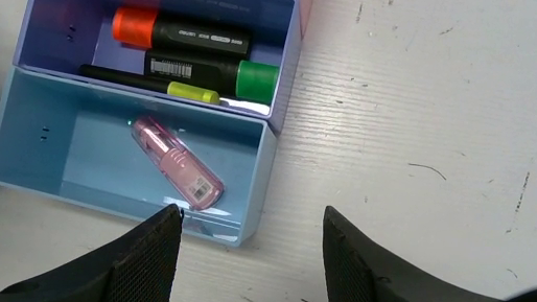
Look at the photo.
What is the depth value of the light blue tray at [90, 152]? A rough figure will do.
32 cm

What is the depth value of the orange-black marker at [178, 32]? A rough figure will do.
30 cm

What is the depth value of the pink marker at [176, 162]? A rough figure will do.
30 cm

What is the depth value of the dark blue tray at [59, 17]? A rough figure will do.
28 cm

